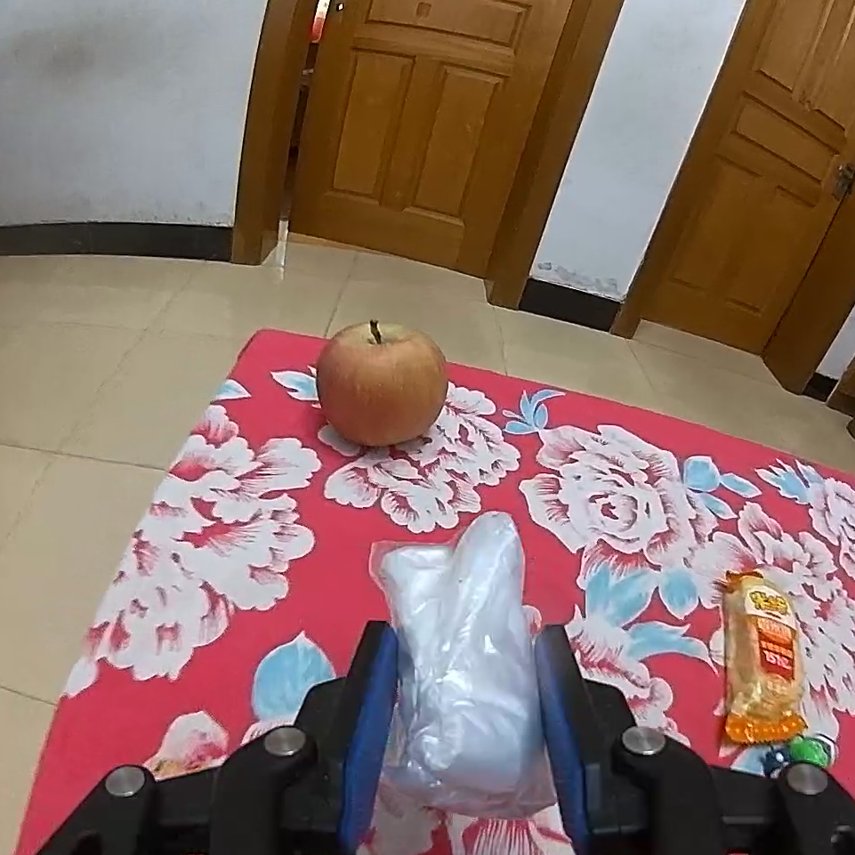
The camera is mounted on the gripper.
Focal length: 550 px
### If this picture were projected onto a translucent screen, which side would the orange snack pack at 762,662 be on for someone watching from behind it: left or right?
left

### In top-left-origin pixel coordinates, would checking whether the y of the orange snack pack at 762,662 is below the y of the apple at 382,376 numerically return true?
no

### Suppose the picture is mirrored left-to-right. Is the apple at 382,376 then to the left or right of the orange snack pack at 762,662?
right

